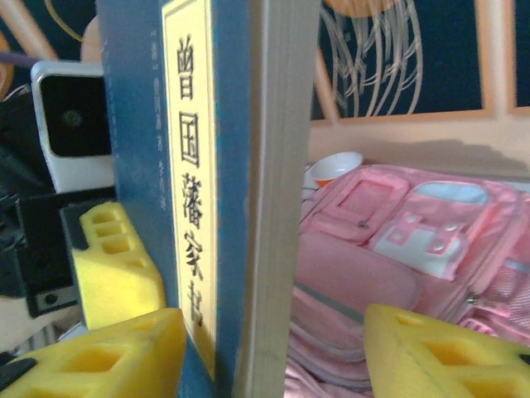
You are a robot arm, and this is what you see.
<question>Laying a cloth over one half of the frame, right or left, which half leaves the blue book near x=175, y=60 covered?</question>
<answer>left</answer>
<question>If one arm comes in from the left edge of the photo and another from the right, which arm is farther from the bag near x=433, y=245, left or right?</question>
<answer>left</answer>
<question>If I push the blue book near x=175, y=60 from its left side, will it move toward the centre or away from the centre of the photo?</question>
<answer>toward the centre</answer>
